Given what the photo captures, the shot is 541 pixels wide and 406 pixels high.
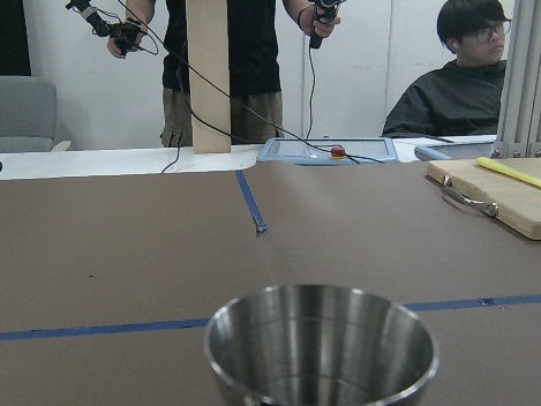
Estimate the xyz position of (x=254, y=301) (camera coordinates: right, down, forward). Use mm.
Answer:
(-4, 24, 132)

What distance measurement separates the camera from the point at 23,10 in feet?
7.421

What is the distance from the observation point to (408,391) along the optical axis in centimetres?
11.0

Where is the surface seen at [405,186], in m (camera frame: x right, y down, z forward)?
(0.162, -0.020, 0.654)

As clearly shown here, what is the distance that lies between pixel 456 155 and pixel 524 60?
45.5 centimetres

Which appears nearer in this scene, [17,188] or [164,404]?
[164,404]

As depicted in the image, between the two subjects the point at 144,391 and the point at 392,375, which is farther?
the point at 144,391

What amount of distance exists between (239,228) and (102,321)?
7.63 inches

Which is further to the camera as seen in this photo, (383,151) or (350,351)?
(383,151)

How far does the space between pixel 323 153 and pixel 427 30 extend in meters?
1.786

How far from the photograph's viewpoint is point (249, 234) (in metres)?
0.503

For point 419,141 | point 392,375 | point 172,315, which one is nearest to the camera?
point 392,375

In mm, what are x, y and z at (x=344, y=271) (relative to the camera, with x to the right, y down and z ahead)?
(58, 54, 424)

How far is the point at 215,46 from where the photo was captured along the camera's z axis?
4.137 ft

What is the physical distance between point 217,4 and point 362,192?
78.0cm

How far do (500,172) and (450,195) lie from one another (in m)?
0.084

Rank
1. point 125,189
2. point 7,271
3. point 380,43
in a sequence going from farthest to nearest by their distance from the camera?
point 380,43
point 125,189
point 7,271

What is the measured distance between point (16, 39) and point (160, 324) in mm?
2301

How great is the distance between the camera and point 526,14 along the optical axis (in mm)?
700

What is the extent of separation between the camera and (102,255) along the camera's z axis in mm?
455

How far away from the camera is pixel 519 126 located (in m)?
0.742

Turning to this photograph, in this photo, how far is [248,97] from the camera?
1.686 meters

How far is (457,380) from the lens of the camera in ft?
0.957
